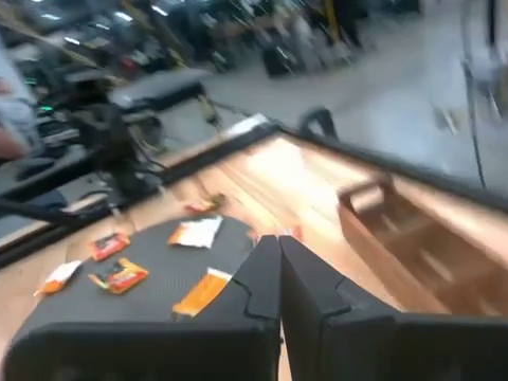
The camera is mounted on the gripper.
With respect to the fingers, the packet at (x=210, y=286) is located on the left.
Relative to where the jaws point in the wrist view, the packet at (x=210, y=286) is 20 cm down.
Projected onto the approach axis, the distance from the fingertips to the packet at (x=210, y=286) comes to 26 cm.
